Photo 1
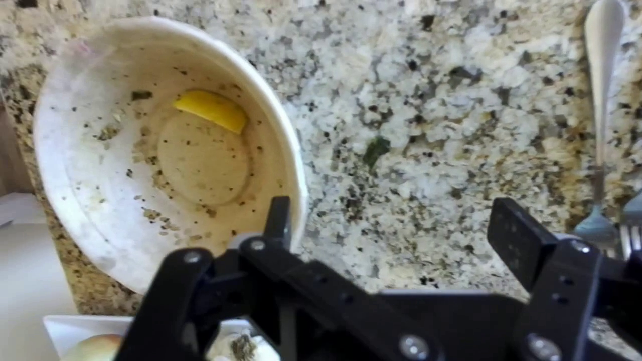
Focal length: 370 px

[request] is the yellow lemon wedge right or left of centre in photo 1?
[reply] left
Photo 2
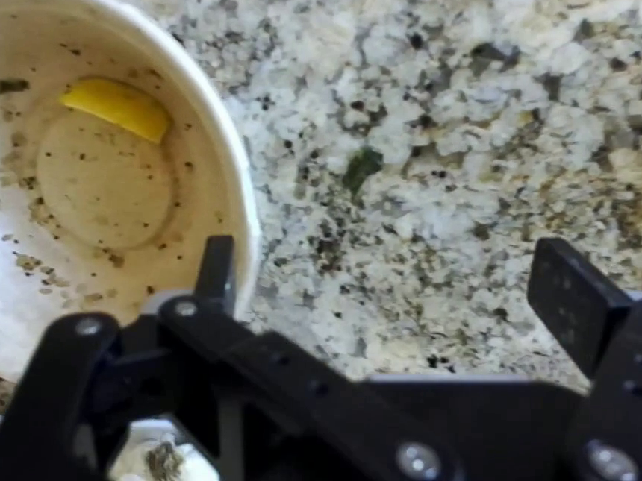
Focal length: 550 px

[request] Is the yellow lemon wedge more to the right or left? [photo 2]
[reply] left
